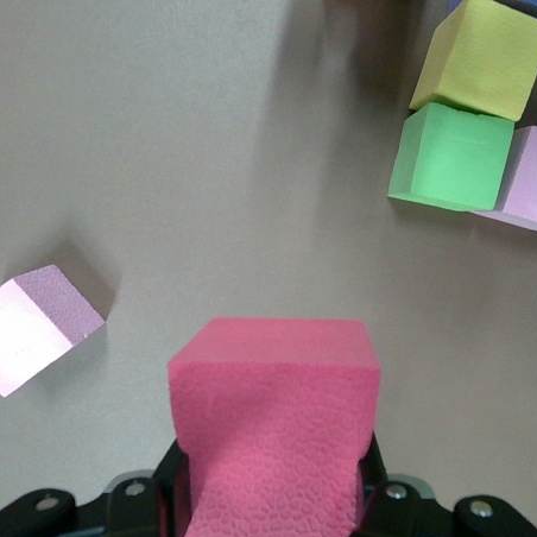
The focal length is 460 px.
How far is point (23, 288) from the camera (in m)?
0.30
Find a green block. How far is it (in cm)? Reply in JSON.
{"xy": [452, 151], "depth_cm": 30.2}
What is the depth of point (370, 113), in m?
0.35
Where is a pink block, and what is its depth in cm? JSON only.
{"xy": [275, 395], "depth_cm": 12.9}
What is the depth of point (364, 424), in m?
0.13
